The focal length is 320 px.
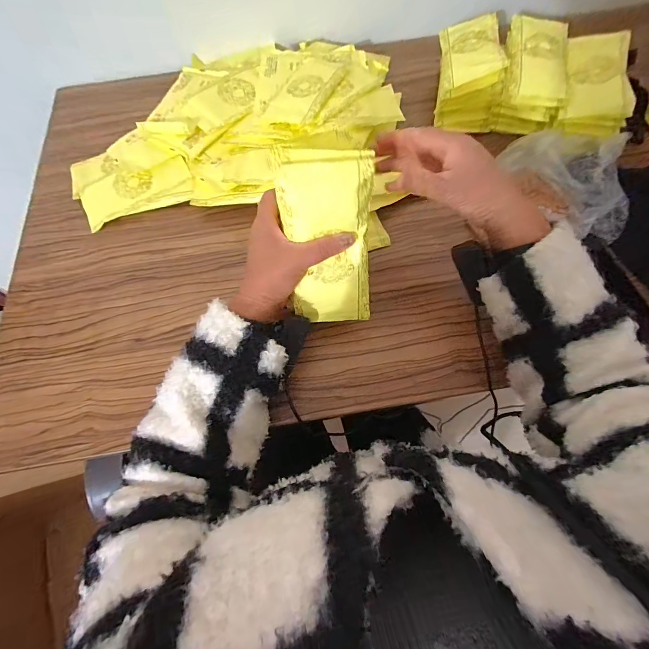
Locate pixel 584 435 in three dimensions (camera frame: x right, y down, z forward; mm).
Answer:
(224, 95, 280)

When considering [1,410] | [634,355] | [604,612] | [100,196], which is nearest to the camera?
[604,612]

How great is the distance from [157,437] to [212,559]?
0.515ft

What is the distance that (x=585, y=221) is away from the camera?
42.1cm

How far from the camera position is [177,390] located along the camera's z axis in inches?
12.10

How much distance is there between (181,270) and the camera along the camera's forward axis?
47.5cm

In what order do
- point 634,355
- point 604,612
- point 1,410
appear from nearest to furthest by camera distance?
point 604,612 < point 634,355 < point 1,410

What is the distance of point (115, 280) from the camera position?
46.0cm

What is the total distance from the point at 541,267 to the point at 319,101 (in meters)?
0.39

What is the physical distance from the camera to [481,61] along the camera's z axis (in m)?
0.47

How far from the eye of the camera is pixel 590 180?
0.42 m

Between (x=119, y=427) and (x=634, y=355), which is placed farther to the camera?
(x=119, y=427)

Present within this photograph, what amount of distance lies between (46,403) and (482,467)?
477 millimetres

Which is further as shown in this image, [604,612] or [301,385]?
[301,385]

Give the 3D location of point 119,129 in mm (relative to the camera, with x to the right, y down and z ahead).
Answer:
(-371, -354, 590)

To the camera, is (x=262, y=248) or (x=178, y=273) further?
(x=178, y=273)

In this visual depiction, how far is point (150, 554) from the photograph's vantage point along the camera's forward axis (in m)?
0.23

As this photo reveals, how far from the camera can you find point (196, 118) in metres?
0.52

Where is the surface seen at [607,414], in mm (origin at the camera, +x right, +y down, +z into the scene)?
(240, 76, 276)

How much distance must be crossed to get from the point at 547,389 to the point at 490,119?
17.35 inches

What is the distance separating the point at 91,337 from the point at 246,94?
0.45 meters

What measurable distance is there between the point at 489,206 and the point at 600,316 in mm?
144

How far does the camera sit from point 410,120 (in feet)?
1.87
